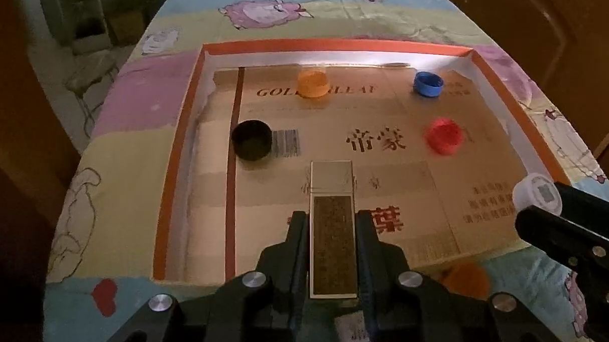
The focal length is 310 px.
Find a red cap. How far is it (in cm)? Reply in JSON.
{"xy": [444, 136], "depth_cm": 24.3}
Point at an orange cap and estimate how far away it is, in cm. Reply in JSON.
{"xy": [313, 82], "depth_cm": 27.5}
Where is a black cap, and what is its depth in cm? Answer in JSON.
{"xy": [252, 140], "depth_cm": 21.7}
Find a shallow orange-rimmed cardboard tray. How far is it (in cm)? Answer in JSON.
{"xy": [171, 171], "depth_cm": 17.9}
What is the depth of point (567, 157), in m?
0.269
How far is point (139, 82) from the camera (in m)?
0.274
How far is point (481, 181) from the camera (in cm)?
23.1
